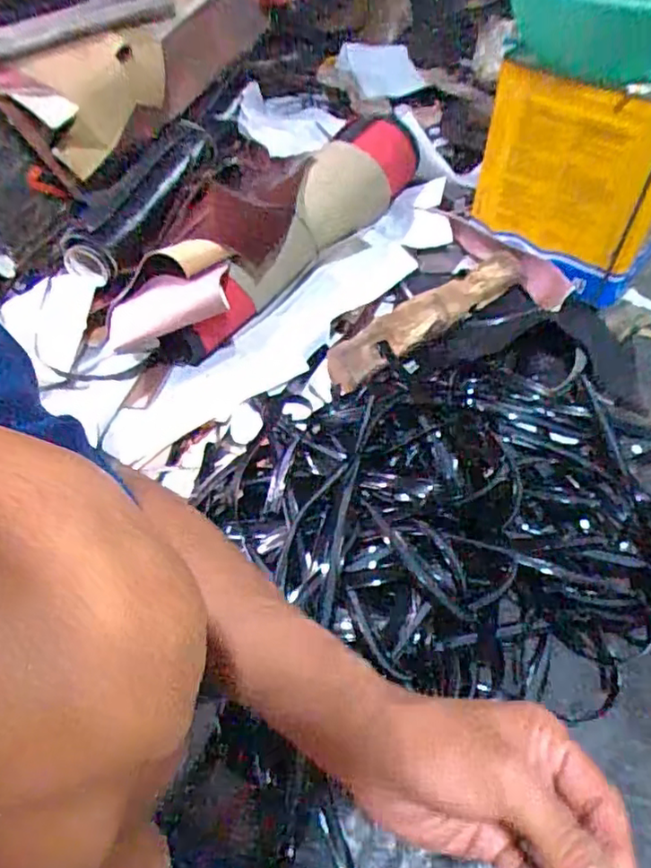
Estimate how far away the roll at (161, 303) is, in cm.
75.6
